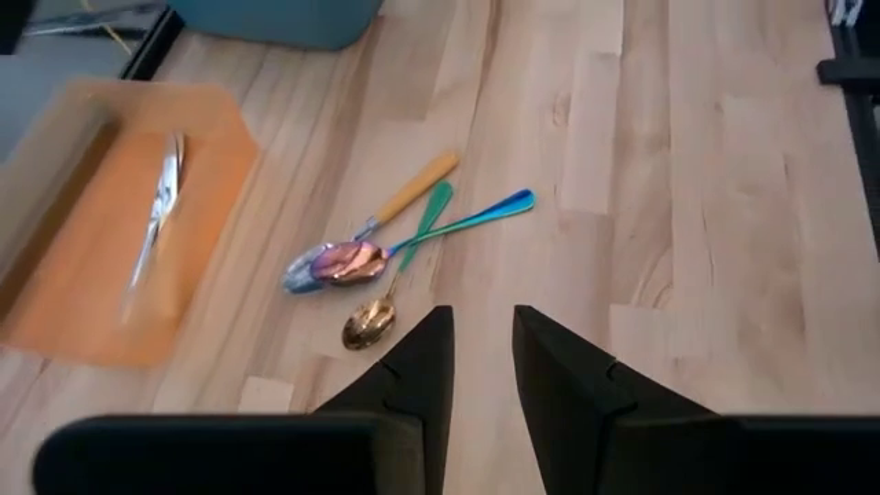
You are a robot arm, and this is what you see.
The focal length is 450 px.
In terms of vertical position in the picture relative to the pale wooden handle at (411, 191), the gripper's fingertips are further down.
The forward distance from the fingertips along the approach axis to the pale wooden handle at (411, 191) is 0.304 meters.
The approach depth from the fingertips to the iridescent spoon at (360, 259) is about 0.246 meters.
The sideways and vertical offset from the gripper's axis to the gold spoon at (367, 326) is 0.069 meters left and 0.116 meters down.
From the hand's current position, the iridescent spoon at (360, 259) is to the left.
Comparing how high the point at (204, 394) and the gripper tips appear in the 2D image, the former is lower.
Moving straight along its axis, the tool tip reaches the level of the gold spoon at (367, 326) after 0.207 meters.
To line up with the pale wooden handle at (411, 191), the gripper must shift left.
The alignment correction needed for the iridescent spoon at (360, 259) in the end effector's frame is 0.079 meters left and 0.075 meters down.
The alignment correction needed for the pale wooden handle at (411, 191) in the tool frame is 0.040 meters left and 0.031 meters down.
